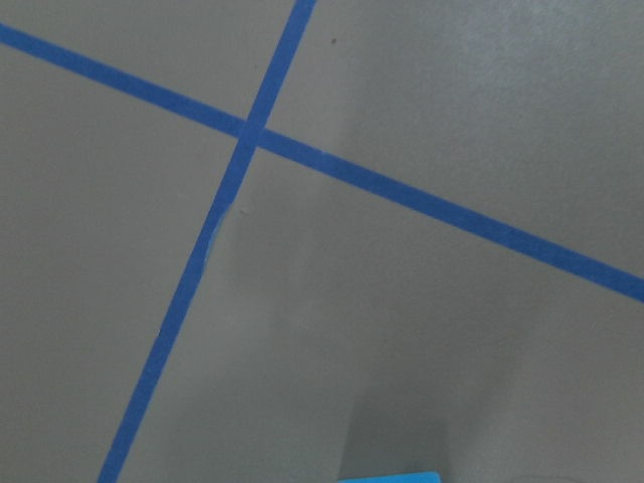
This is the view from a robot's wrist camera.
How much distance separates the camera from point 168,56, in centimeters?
24.2 cm, roughly.
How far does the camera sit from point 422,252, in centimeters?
Looks like 22.7 cm.
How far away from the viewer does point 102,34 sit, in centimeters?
Around 24.7 cm.
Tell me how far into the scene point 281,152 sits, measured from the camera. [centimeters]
About 23.5 cm from the camera.
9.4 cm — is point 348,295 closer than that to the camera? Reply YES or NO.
NO
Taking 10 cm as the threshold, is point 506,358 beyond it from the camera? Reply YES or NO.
YES
